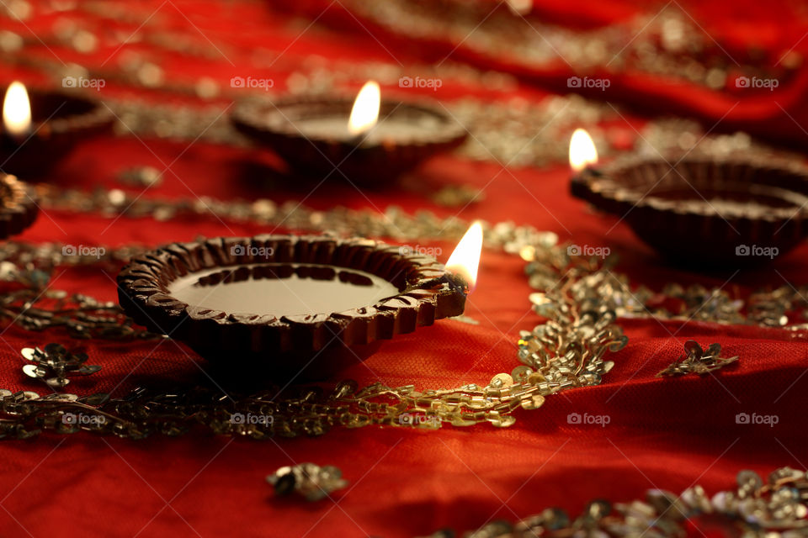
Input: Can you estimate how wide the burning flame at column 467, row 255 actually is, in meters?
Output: It's about 0.006 m across.
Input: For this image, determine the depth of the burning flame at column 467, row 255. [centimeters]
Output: That's 28.5 cm.
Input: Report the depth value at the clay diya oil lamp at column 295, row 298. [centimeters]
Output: Approximately 28.5 cm.
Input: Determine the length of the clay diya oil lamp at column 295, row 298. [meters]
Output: Roughly 0.073 m at its longest.
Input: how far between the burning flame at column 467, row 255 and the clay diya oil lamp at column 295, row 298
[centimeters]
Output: Roughly 3.8 cm in a straight line.
